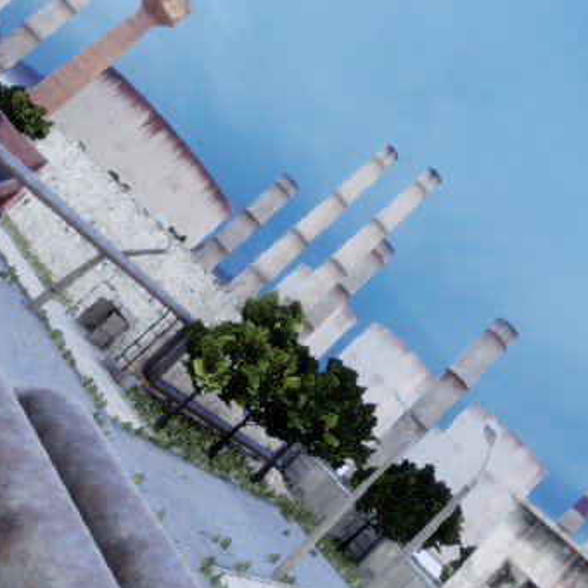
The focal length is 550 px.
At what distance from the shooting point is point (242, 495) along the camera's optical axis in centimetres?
3270

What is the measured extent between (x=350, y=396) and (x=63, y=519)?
3393cm

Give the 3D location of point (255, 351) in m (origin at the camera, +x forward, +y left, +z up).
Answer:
(29.92, 1.85, -3.23)

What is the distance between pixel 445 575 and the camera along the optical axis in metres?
45.5

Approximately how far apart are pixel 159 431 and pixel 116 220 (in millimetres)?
18328

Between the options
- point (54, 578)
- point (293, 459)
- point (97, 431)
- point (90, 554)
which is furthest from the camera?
point (293, 459)

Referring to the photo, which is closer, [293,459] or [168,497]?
[168,497]

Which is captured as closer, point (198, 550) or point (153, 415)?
point (198, 550)

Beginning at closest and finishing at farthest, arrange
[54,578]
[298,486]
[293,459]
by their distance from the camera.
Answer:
1. [54,578]
2. [298,486]
3. [293,459]

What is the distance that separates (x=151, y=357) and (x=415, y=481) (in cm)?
2521

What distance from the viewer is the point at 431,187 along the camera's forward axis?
6016 centimetres

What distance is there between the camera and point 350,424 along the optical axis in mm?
36976

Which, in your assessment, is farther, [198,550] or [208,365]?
[208,365]

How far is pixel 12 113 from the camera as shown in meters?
87.6

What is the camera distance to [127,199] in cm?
4382

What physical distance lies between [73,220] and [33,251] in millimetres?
19877

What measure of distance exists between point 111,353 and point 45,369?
1023 cm

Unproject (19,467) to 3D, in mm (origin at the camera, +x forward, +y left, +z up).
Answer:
(4138, 1860, -1246)

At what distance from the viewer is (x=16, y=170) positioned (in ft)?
82.1

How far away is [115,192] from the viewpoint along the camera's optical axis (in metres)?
44.9

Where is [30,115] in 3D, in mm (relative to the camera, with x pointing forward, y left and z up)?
(86200, 33752, 22723)

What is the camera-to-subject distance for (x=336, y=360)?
1533 inches

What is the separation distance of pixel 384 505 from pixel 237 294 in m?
30.1
